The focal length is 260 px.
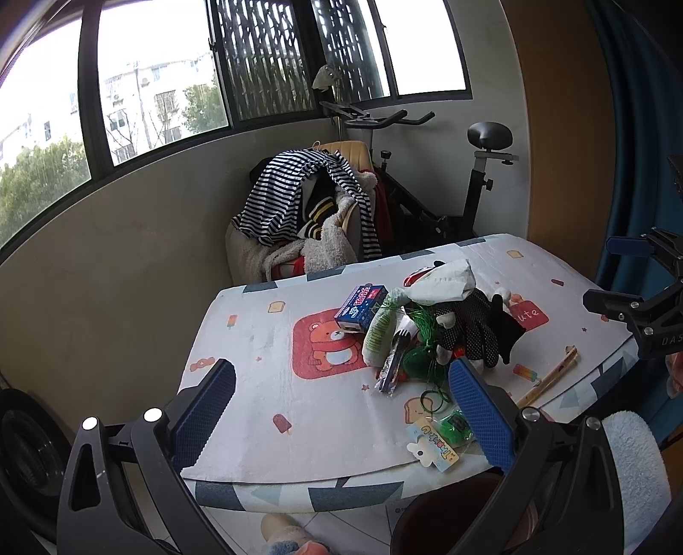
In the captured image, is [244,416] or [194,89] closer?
[244,416]

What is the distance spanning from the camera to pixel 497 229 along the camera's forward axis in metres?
1.199

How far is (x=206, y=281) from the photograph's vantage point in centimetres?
107.3

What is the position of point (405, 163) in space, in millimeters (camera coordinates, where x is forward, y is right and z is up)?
(1370, 384, 696)

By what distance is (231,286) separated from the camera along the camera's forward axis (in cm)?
117.1

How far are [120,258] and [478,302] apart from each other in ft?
3.699

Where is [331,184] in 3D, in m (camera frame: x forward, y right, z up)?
(0.921, -0.027, 0.368)

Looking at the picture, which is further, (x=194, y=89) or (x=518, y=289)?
(x=194, y=89)

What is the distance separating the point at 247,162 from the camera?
3.615 feet

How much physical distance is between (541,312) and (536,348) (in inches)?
4.09

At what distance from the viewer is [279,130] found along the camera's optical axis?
3.934 feet

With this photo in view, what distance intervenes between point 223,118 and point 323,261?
101.0 centimetres

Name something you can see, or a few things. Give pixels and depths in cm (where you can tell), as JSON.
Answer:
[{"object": "black dotted glove", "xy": [474, 325], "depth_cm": 33.3}, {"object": "dark bin", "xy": [448, 521]}, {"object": "pale green packet", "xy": [378, 335], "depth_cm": 39.2}, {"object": "blue box", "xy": [361, 303], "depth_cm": 46.7}, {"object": "white crumpled bag", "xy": [444, 284], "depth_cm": 33.6}, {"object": "long chopstick wrapper", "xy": [549, 380], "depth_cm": 28.3}]

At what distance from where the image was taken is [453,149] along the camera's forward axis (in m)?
1.147

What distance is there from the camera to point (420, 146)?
4.135 ft

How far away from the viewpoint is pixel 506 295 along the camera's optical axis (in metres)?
0.431

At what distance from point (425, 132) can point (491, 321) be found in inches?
49.05

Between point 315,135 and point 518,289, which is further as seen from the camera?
point 315,135
